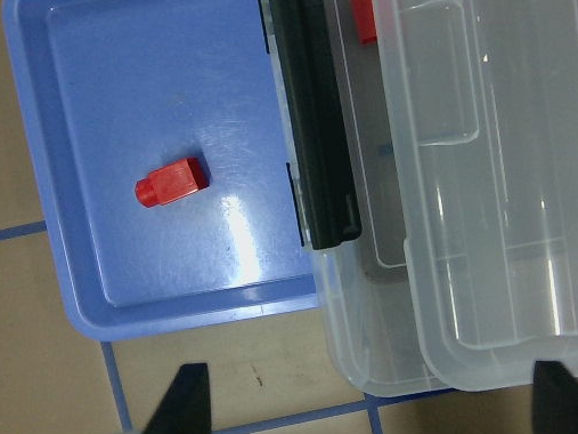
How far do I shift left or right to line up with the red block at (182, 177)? 14.7 cm left
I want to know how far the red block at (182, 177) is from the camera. 47.0 cm
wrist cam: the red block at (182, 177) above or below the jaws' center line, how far 2.4 cm up
